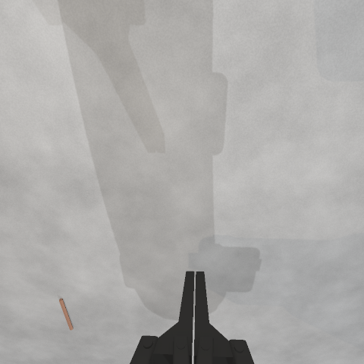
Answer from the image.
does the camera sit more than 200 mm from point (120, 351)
Yes
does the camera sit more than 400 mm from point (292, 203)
No
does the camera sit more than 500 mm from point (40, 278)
No
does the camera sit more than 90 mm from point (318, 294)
Yes
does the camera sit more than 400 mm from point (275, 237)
No
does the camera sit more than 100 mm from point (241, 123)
Yes
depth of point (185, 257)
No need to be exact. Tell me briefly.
From the lens, point (185, 257) is about 185 mm away.
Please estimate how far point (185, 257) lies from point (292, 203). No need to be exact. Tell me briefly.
The 3D distance between point (185, 257) and point (292, 203) comes to 102 mm.
